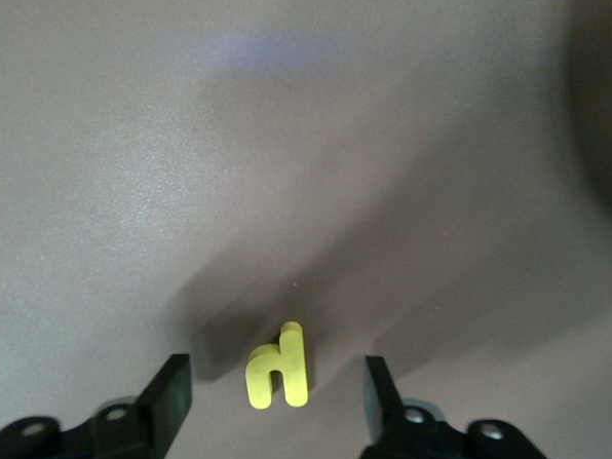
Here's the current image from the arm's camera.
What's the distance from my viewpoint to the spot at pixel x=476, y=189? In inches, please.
Approximately 5.5 in.
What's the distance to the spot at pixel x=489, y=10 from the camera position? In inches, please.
Approximately 4.9 in.
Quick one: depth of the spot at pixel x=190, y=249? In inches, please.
Approximately 5.8 in.
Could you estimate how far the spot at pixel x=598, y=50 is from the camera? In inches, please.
Approximately 5.0 in.
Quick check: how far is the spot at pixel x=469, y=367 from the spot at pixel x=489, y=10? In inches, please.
Approximately 5.1 in.
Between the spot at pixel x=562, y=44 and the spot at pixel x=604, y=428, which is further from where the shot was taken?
The spot at pixel x=604, y=428.
